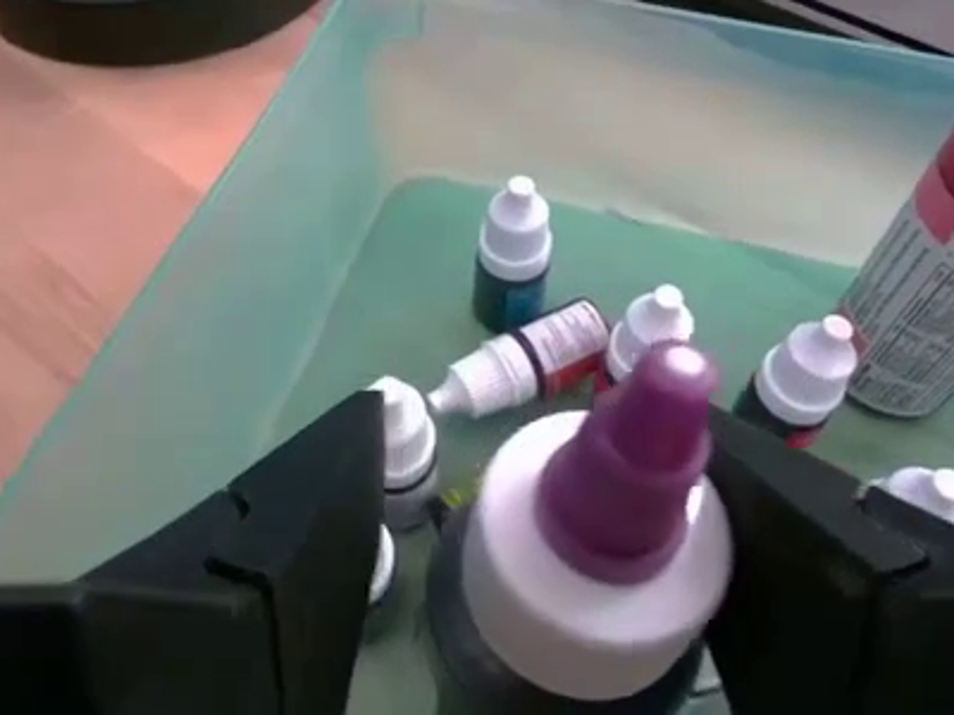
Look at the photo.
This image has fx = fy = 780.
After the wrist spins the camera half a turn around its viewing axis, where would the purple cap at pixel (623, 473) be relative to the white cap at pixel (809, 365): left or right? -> right
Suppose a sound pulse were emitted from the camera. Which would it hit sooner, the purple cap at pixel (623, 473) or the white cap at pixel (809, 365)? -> the purple cap
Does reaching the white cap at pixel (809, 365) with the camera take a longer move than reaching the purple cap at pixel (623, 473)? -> yes
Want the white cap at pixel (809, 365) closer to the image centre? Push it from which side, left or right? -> right
